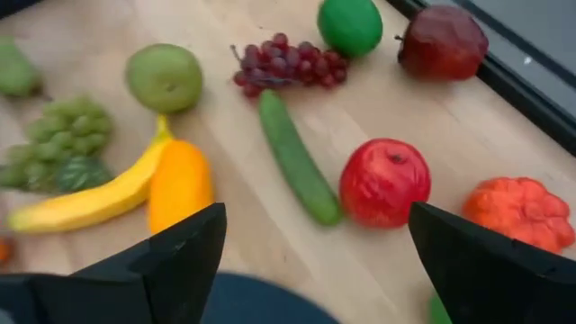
From the camera's view, the dark red apple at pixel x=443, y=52 is on which side of the green round fruit at pixel x=348, y=19: right or left? Right
Would the dark red apple get closer to the centre if the camera's view shifted right? Yes
